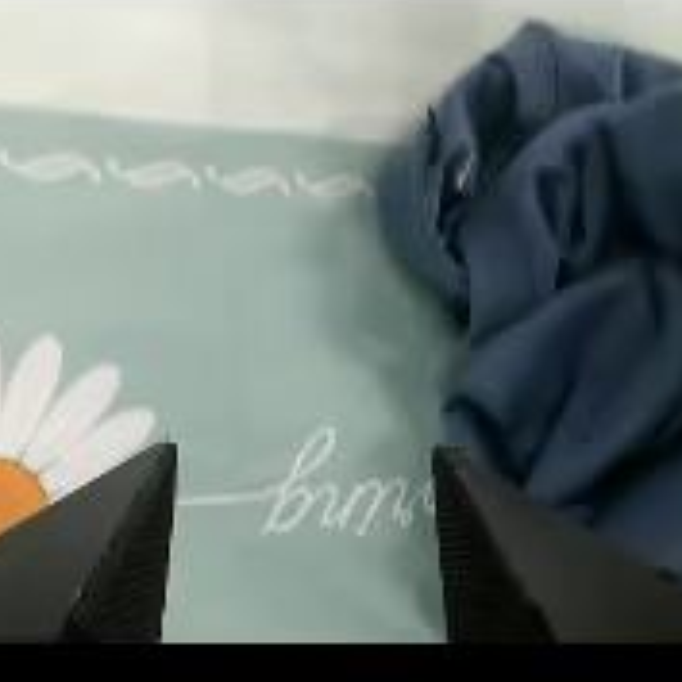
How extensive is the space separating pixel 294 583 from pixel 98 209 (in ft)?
0.48

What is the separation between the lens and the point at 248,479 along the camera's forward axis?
32.5cm

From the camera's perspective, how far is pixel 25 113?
0.29 m

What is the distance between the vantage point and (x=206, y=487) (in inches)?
12.50

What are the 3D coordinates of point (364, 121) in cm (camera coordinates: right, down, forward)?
(0.9, -8.4, 35.3)

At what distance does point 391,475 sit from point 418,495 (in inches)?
0.56

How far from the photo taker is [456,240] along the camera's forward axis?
1.153 ft

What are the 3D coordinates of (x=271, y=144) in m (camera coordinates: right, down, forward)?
(-0.025, -0.071, 0.335)

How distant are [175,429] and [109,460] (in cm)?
2.4

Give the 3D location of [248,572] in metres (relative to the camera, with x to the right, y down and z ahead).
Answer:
(-0.032, 0.081, 0.323)

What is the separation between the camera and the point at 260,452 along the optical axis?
0.33m

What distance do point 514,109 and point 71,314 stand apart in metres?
0.18

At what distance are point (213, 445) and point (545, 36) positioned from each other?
216mm

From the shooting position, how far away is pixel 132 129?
31.1 centimetres

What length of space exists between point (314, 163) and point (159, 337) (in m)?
0.09

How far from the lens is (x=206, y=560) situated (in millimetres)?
316

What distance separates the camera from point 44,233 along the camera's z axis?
29.6 centimetres

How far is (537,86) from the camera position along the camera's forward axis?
14.32 inches
